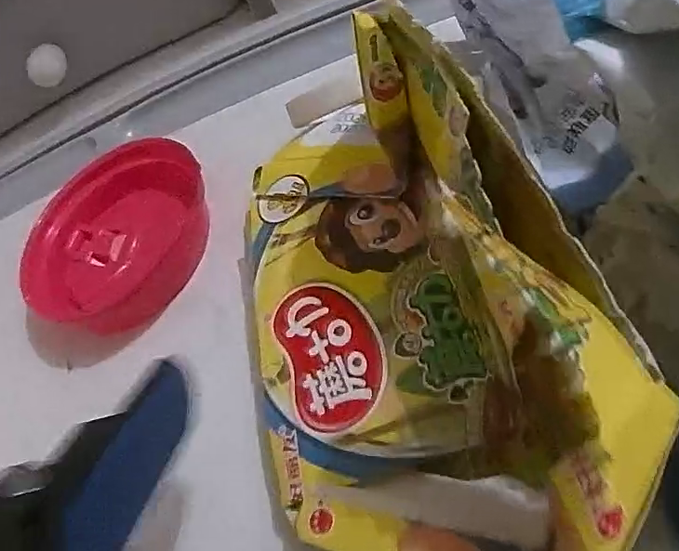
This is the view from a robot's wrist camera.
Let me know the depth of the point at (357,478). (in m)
0.120 m
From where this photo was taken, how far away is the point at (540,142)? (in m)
0.150 m
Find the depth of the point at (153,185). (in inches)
8.8 in
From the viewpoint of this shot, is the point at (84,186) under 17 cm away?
no
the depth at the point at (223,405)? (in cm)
16.5 cm
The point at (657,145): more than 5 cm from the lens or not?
yes
